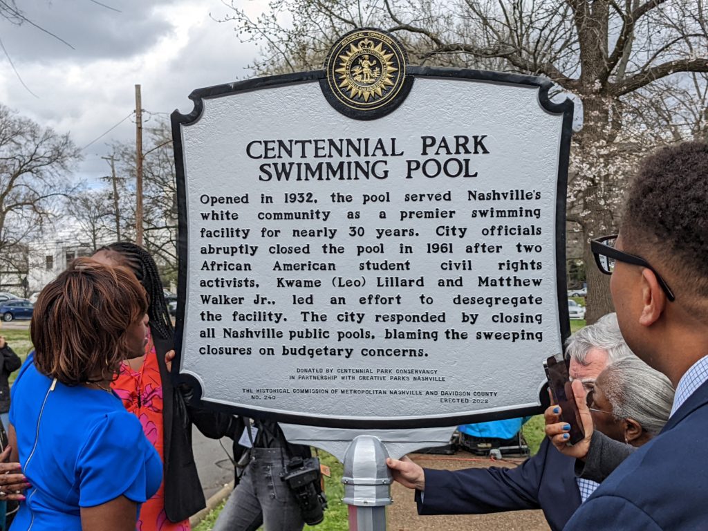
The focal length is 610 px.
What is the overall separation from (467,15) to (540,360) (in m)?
10.8

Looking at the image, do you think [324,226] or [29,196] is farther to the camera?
[29,196]

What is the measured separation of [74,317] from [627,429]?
5.98 ft

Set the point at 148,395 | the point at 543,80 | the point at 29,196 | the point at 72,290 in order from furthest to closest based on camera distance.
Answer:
the point at 29,196, the point at 148,395, the point at 543,80, the point at 72,290

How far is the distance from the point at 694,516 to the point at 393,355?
1541mm

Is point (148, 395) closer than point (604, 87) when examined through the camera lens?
Yes

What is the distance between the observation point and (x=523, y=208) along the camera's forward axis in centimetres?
233

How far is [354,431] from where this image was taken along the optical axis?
244 cm

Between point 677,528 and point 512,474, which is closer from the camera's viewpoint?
point 677,528

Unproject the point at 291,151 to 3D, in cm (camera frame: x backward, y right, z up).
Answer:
(-248, -25, 46)

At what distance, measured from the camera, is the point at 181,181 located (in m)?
2.55

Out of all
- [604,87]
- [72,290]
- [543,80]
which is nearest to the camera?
[72,290]

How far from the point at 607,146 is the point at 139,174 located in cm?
1592

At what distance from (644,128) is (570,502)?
35.2 feet

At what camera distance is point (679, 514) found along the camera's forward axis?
2.97 ft

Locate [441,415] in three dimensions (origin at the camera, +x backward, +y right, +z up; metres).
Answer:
(-2.37, 0.34, -0.58)

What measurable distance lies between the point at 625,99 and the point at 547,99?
10.7 m

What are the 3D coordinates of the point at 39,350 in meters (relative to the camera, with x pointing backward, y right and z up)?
(-1.88, -0.97, -0.26)

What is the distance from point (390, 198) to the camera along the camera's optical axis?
2402 millimetres

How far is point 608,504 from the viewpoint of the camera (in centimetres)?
97

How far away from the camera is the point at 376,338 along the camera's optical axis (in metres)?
2.41

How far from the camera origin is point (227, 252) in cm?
252

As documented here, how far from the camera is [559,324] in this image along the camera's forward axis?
91.1 inches
